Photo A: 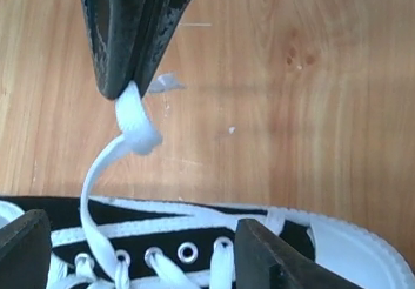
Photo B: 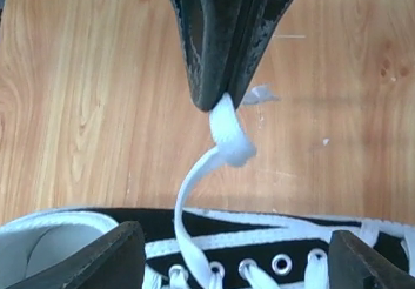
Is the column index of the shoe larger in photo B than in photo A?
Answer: yes
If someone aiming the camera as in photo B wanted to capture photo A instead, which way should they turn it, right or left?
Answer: right
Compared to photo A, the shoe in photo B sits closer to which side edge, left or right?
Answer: right
